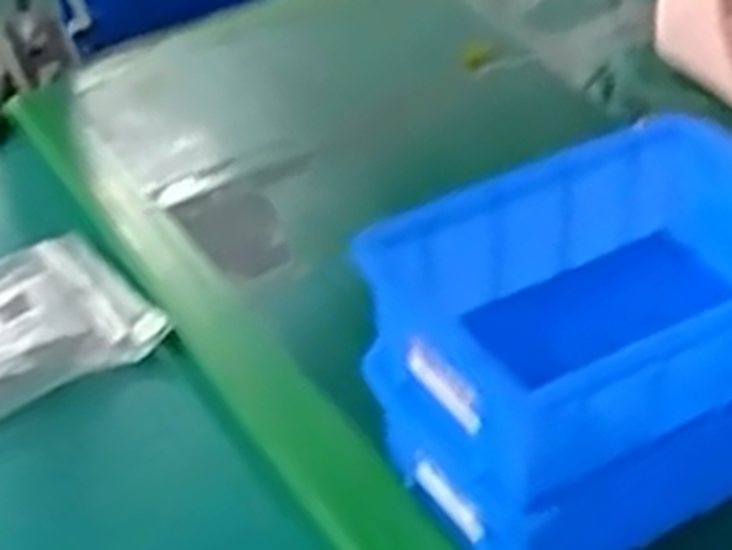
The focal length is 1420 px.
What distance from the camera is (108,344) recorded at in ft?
1.911

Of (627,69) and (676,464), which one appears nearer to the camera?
(676,464)

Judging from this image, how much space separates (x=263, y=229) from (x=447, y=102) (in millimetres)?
128

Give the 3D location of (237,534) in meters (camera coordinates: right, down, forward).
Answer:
(-0.054, 0.109, 0.600)

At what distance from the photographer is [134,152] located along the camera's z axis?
69.2 centimetres

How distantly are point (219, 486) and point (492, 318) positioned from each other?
5.93 inches

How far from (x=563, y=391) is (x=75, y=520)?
0.806ft

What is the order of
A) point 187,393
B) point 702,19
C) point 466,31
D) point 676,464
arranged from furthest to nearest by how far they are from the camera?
1. point 466,31
2. point 702,19
3. point 187,393
4. point 676,464

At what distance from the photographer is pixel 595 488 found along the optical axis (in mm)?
454

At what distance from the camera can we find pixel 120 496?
0.578 metres

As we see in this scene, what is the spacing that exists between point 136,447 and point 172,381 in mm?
31

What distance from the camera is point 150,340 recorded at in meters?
0.586

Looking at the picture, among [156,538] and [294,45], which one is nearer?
[156,538]

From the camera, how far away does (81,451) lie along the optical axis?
22.34 inches

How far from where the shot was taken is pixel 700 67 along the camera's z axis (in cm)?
65.6

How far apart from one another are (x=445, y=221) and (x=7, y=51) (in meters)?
0.349

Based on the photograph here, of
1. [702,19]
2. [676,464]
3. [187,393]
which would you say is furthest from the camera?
[702,19]

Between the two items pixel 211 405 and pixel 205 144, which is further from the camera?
pixel 205 144

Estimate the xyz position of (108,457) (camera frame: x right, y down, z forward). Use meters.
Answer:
(-0.104, 0.074, 0.573)

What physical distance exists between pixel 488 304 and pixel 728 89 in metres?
0.216

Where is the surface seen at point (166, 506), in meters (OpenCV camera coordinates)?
(-0.082, 0.095, 0.587)

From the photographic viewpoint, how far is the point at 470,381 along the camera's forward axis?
1.417 ft

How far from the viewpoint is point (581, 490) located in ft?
1.475
